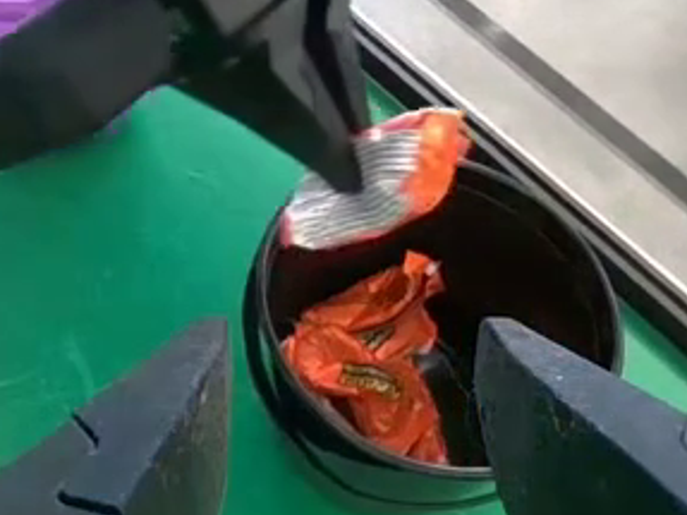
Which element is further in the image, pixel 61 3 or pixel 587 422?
pixel 61 3

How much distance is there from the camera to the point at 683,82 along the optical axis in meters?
1.947

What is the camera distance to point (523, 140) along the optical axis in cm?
173.5

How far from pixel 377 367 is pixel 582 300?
0.098m

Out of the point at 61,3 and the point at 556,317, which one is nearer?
the point at 61,3

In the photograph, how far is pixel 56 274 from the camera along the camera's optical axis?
413 millimetres

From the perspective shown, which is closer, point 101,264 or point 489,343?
point 489,343

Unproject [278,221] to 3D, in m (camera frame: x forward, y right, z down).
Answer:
(0.316, -0.027, -0.015)

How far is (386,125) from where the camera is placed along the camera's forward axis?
25.0 centimetres

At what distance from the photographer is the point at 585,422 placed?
0.254ft

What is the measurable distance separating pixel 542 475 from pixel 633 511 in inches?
0.72

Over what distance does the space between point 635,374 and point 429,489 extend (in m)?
0.209

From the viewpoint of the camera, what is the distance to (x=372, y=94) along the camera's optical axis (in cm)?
53.1

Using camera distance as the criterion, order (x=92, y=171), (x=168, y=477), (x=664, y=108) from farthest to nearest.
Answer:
(x=664, y=108) → (x=92, y=171) → (x=168, y=477)

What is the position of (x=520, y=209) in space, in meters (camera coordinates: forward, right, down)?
(0.352, 0.078, -0.022)

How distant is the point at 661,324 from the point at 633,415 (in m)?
0.415

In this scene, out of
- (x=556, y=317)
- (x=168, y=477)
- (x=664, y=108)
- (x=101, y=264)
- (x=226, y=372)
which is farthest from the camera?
(x=664, y=108)

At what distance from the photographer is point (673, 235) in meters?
1.649

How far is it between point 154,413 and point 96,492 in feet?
0.049

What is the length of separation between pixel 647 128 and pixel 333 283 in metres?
1.631

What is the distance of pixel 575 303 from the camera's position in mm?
343

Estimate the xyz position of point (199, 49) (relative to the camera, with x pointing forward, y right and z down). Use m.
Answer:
(0.210, -0.040, -0.057)

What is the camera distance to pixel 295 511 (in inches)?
14.46
